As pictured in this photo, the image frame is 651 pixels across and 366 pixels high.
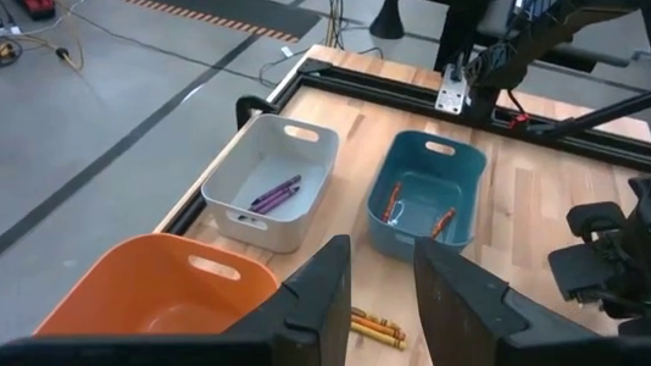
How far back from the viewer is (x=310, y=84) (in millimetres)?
832

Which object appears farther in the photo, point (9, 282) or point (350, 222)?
point (9, 282)

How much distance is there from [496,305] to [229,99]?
2.301 meters

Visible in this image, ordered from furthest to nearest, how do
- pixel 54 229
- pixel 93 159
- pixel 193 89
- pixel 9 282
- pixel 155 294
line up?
pixel 193 89 → pixel 93 159 → pixel 54 229 → pixel 9 282 → pixel 155 294

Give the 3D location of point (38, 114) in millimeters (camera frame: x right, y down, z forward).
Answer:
(-1468, -353, 2096)

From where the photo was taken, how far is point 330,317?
65mm

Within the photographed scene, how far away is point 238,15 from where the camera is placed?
9.738ft

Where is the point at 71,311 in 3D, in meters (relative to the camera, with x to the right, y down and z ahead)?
(-0.230, 0.117, 0.369)

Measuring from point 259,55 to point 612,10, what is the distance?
2.379 metres

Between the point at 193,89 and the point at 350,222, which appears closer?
the point at 350,222

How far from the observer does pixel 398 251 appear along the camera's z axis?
1.722 feet

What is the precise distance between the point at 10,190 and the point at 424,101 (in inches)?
71.41

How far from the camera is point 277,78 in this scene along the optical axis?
7.907 feet

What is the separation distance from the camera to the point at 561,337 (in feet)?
0.181

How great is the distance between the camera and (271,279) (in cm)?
38.6

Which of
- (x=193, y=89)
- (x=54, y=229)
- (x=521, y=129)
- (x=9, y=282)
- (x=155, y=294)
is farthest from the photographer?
(x=193, y=89)

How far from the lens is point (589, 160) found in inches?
27.88

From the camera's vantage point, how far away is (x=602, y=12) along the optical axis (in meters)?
0.428

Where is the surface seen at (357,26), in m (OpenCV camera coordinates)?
(0.247, -1.174, 2.949)

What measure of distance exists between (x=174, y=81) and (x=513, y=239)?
223.3 centimetres

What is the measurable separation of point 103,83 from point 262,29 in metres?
1.107

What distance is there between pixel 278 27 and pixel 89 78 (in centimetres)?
125.9

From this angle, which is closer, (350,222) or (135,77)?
(350,222)
